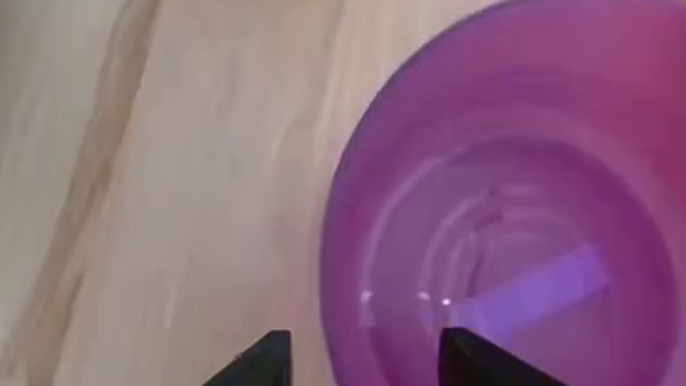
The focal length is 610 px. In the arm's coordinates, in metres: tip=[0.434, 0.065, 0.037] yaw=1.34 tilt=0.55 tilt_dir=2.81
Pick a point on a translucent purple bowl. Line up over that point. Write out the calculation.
Translucent purple bowl: pixel (583, 265)
Going straight down, the gripper lands at: (343, 353)
Offset right in the picture ≈ 0.058 m
Offset up in the picture ≈ 0.022 m
Picture right, in the arm's axes = (cos(yaw), sin(yaw)) = (cos(1.34), sin(1.34)) = (0.229, 0.973)
Picture up, in the arm's axes = (-sin(yaw), cos(yaw)) = (-0.973, 0.229)
Move = offset right × picture right + offset up × picture up = 0.058 × (0.229, 0.973) + 0.022 × (-0.973, 0.229) = (-0.008, 0.061) m
Goal = tip + move = (0.434, 0.065) + (-0.008, 0.061) = (0.426, 0.126) m
Length of the move = √((-0.008)² + 0.061²) = 0.062 m
Lined up before the move (within 0.02 m)? 0.062 ≥ 0.02, so no
